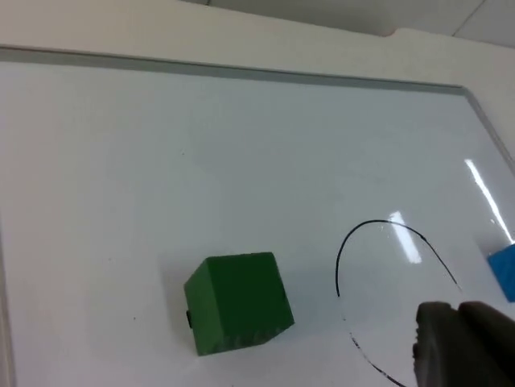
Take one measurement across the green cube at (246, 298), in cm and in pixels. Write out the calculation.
True size: about 6.9 cm
Endpoints: (187, 310), (284, 291)
Size in the image = sqrt((284 - 187)^2 + (310 - 291)^2) = 99 px
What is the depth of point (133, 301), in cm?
33.2
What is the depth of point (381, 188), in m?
0.496
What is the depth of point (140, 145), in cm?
40.2
